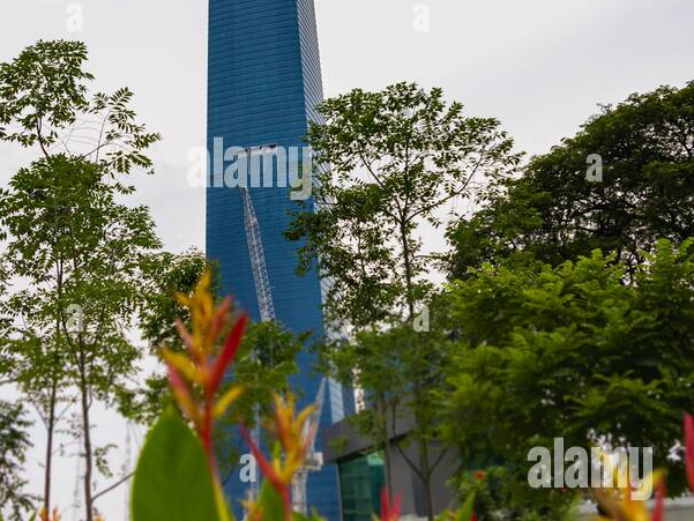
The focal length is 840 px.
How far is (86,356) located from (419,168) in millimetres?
10010

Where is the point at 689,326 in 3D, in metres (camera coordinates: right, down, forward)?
(6.65, 1.26, 17.55)

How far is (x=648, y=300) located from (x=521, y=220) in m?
5.89

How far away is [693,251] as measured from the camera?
90.3 feet

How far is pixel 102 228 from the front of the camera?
18.9 metres

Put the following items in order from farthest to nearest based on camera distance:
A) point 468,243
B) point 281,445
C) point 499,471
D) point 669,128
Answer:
1. point 669,128
2. point 468,243
3. point 499,471
4. point 281,445

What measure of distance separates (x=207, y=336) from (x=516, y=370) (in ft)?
52.6

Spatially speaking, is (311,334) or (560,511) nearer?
(560,511)

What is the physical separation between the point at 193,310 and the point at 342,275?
22116 mm

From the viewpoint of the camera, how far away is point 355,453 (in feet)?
131

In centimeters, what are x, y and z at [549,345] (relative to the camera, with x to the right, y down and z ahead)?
(374, 159, 1653)

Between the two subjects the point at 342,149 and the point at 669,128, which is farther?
the point at 669,128

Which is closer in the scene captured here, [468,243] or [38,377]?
[38,377]

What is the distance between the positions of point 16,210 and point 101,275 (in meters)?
2.43

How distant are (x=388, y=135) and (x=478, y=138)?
2360 mm

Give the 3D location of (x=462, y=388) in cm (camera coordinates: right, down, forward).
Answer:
(216, 244, 1670)

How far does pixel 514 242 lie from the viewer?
28999 millimetres

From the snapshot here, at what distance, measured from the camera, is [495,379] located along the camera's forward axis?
1710 centimetres

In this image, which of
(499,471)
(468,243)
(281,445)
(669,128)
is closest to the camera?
(281,445)

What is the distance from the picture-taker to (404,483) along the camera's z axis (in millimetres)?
40611

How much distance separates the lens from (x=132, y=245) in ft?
62.8

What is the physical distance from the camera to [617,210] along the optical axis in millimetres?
30967

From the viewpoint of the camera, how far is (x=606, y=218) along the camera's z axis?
31067mm
